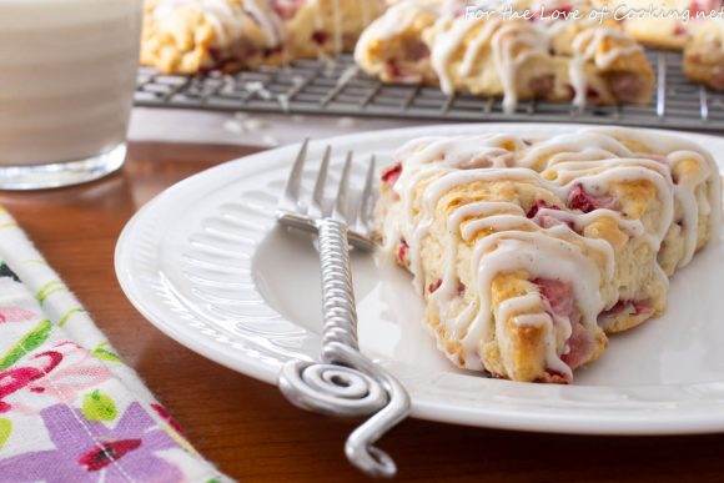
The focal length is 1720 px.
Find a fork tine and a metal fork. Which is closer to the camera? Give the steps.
Fork tine: at (367, 199), depth: about 59.7 cm
Metal fork: at (340, 317), depth: about 44.5 cm
Compare the depths: 44.5 < 59.7
Closer: metal fork
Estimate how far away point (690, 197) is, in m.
0.547
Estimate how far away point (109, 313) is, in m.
0.538
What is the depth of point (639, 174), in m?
0.521
